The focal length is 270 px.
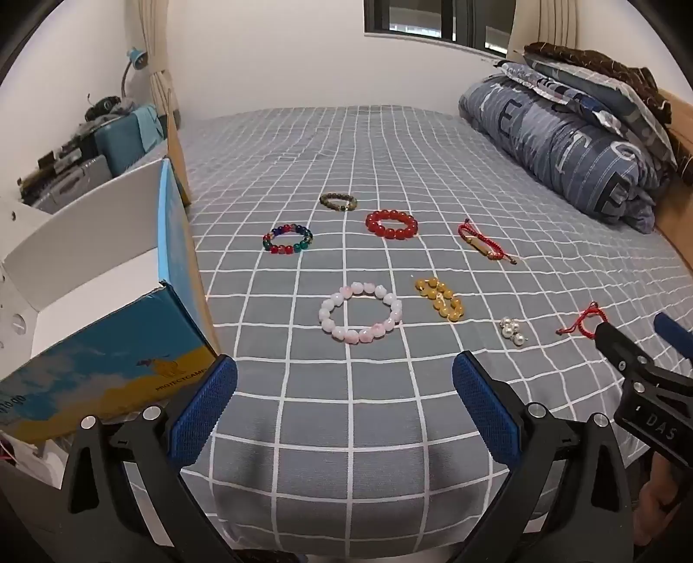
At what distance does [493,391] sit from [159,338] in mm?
178

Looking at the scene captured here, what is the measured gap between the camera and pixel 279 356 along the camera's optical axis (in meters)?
0.209

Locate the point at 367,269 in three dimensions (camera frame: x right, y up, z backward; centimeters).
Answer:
(2.5, 1.6, -28.7)

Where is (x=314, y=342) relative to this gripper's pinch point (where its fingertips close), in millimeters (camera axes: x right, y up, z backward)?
(-25, -14, -90)

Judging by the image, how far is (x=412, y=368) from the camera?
19.9 centimetres

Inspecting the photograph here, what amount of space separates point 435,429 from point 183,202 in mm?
515

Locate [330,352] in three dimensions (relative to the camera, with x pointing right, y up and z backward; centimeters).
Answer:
(-1.1, -5.5, -21.2)

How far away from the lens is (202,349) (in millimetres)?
163

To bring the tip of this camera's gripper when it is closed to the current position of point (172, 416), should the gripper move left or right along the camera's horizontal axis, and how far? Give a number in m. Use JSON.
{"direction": "left", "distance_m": 0.051}

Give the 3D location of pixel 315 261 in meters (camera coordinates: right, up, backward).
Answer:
(-0.033, 0.025, -0.296)

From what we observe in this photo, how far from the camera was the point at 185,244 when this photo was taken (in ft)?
0.736

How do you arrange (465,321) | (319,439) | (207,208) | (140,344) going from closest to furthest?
1. (140,344)
2. (319,439)
3. (465,321)
4. (207,208)

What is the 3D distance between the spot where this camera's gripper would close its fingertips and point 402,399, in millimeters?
79

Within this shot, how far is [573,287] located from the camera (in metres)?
0.265

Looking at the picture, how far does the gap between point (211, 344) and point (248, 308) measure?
7.5 centimetres

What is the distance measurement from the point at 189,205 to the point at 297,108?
862 millimetres

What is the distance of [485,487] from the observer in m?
0.121

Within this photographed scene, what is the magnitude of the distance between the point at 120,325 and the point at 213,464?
0.111m

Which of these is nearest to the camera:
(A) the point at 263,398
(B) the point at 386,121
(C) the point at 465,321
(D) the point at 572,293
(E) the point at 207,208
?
(A) the point at 263,398

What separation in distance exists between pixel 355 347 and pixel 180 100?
4.890 ft

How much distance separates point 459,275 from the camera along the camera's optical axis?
282 millimetres

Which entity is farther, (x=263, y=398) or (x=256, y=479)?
(x=263, y=398)

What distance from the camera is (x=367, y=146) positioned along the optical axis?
0.717m

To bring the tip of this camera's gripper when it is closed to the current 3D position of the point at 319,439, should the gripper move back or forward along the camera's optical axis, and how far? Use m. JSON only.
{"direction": "forward", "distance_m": 0.024}

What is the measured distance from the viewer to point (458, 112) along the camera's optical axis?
0.997m

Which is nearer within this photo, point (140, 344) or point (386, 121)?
point (140, 344)

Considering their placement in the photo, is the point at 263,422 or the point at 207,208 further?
the point at 207,208
